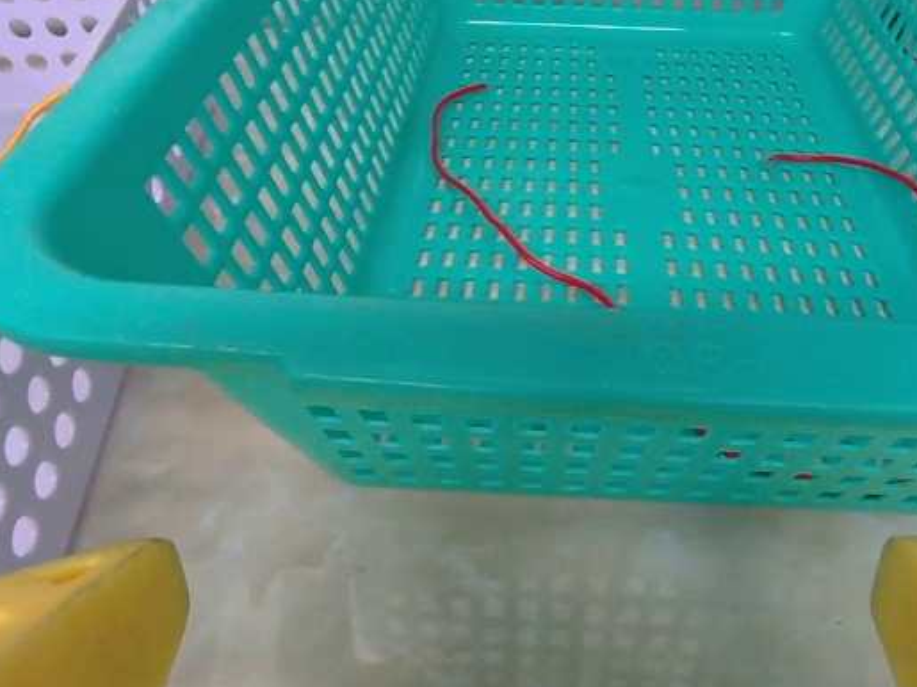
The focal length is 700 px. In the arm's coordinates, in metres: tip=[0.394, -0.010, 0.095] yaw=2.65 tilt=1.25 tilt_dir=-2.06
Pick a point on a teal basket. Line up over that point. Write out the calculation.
Teal basket: at (581, 346)
Going straight down, the gripper lands: below the picture
Offset right in the picture ~ 0.006 m
Offset up in the picture ~ 0.023 m
Picture right, in the arm's axes = (cos(yaw), sin(yaw)) = (cos(2.65), sin(2.65)) = (-0.882, 0.472)
Picture up, in the arm's axes = (-sin(yaw), cos(yaw)) = (-0.472, -0.882)
Move = offset right * picture right + offset up * picture up = 0.006 * (-0.882, 0.472) + 0.023 * (-0.472, -0.882) = (-0.016, -0.017) m
Target = tip + move = (0.394, -0.010) + (-0.016, -0.017) = (0.378, -0.027) m
Distance to move = sqrt((-0.016)**2 + (-0.017)**2) = 0.023 m
Already lined up (within 0.02 m)? 0.023 >= 0.02, so no
